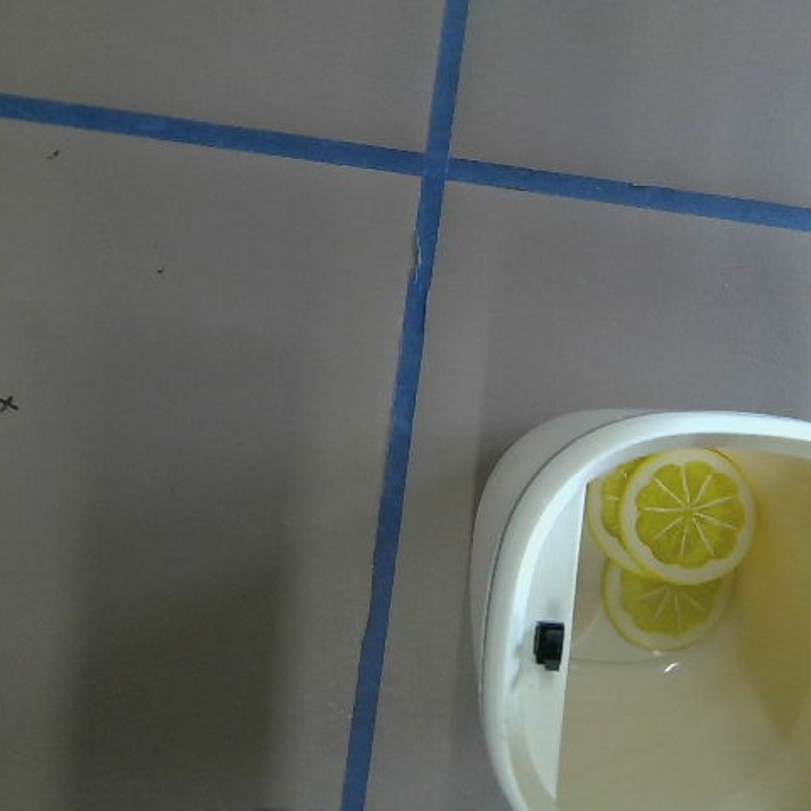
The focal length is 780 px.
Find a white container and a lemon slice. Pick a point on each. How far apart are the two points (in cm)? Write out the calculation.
White container: pixel (688, 734), depth ≈ 32.5 cm
Lemon slice: pixel (688, 502), depth ≈ 33.1 cm
Difference in the image plane ≈ 9.6 cm
Depth difference = 33.1 - 32.5 = 0.6 cm
Total distance = √(difference in the image plane² + depth difference²) = √(9.6² + 0.6²) = 9.6 cm
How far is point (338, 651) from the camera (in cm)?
34.2
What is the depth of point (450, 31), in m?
0.336
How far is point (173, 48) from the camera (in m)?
0.329
